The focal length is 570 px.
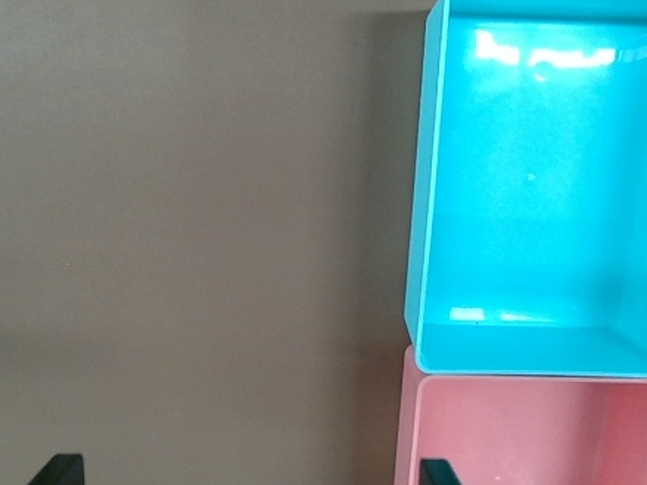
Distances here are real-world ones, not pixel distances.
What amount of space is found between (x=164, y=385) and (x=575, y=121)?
0.482 m

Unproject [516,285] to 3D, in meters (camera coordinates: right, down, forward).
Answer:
(0.194, 0.044, 0.584)

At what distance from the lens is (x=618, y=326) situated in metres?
0.594

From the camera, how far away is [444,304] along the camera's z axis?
58.5cm

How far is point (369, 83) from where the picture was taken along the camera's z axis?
533 mm

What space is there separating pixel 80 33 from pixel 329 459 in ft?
1.610

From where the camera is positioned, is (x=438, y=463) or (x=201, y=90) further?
(x=201, y=90)

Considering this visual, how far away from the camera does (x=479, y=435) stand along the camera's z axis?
60.9 centimetres

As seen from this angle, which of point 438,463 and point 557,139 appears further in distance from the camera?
point 557,139

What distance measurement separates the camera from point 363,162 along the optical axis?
0.548 metres

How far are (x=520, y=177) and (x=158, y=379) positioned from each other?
41.6 centimetres

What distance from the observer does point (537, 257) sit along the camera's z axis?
579 millimetres

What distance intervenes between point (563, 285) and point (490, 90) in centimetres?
20.9

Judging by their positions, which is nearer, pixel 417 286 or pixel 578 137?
pixel 417 286

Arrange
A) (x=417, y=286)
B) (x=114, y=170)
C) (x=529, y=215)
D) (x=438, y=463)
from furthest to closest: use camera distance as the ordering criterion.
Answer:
(x=529, y=215), (x=114, y=170), (x=417, y=286), (x=438, y=463)

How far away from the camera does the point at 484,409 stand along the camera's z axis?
60.3 cm

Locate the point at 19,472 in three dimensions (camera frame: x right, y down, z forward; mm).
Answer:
(-332, 251, 593)

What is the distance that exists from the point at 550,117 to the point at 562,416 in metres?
0.311

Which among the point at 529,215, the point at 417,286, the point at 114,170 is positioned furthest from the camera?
the point at 529,215

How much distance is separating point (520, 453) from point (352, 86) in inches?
16.68

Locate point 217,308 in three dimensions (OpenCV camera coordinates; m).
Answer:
(-0.107, 0.067, 0.568)

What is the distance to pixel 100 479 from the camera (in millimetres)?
600

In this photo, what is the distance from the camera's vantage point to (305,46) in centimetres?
52.3
